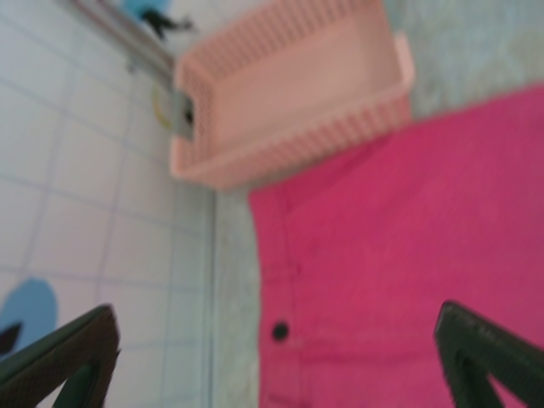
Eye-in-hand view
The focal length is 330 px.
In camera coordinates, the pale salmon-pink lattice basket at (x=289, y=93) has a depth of 0.453 metres.
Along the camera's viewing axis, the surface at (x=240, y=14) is 0.446 metres out.
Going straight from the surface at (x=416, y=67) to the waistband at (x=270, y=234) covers 0.259 metres.
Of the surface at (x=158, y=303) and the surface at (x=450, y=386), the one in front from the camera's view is the surface at (x=450, y=386).
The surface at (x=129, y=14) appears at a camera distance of 0.443 metres.
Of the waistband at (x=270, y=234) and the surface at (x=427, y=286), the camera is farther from the waistband at (x=270, y=234).
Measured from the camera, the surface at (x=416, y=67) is 0.383 metres away.
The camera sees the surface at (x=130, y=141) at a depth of 0.438 metres.
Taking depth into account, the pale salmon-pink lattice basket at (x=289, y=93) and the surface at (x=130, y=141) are 0.222 metres apart.
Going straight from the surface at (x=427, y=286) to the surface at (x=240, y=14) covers 0.408 metres.
